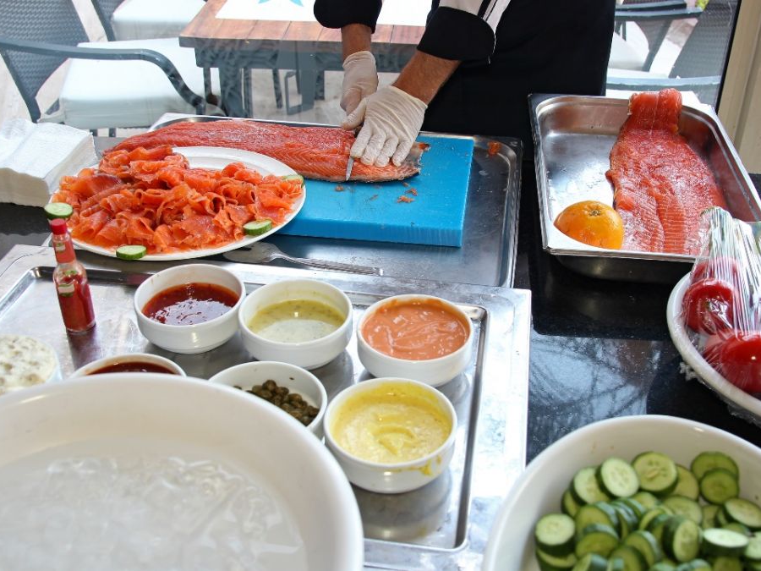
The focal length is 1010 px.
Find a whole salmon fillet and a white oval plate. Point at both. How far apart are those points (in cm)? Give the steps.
Whole salmon fillet: at (282, 146), depth ~ 152.8 cm
White oval plate: at (217, 162), depth ~ 151.5 cm
Gap across the image ~ 10.0 cm
Depth gap = 152.8 - 151.5 = 1.3 cm
Distance = sqrt(gap across the image**2 + depth gap**2) = sqrt(10.0**2 + 1.3**2) = 10.1 cm
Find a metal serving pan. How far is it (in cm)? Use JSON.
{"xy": [585, 178], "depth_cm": 155.4}
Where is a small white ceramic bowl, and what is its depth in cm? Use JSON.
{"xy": [391, 470], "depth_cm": 96.6}
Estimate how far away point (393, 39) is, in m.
2.110
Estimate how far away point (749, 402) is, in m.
1.036
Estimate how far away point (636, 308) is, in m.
1.255
